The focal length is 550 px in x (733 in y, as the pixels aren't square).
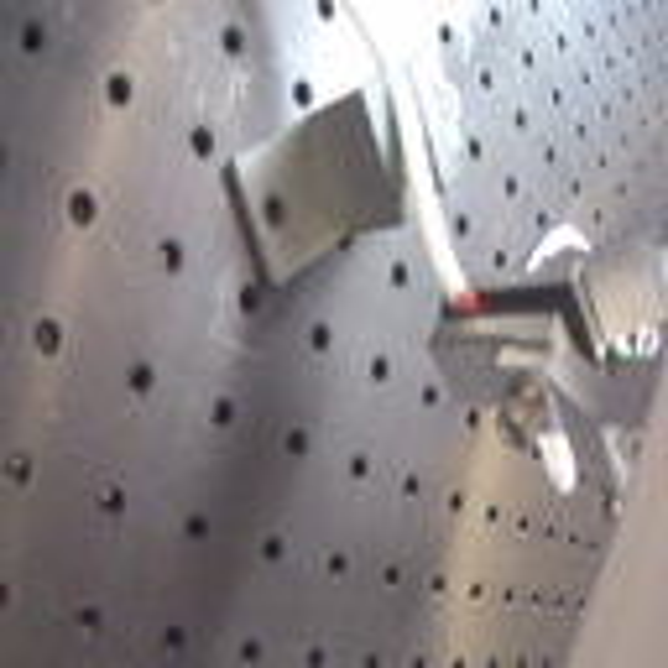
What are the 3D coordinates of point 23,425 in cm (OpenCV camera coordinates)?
(-7.4, 1.5, 11.5)

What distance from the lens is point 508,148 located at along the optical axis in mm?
216

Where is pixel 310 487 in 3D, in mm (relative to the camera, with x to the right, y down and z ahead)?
(-9, 34, 163)

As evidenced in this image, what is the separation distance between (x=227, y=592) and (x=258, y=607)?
12 mm

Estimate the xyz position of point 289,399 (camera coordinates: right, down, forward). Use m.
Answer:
(-0.014, 0.013, 0.158)

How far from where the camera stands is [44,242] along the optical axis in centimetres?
11.6

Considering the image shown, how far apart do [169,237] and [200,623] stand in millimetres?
80

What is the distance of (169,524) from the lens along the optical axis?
0.137 metres

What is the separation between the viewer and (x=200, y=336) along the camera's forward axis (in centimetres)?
14.1

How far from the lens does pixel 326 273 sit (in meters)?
0.164

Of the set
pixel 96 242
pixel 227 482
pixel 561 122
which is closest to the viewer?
pixel 96 242

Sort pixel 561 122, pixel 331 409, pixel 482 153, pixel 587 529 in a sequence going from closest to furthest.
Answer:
pixel 331 409 < pixel 482 153 < pixel 561 122 < pixel 587 529

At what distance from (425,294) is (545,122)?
0.329 ft

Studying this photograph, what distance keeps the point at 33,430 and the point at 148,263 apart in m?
0.042

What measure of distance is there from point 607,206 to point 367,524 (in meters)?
0.194

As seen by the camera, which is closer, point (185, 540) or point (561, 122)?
point (185, 540)

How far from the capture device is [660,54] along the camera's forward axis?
326mm

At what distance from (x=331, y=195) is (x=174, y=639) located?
0.354 ft

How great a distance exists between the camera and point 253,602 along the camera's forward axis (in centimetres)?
15.3

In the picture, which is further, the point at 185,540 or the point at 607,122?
the point at 607,122

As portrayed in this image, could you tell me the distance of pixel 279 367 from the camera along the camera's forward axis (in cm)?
15.6

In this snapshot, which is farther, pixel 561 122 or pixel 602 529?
pixel 602 529

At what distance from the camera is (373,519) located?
17.9 cm
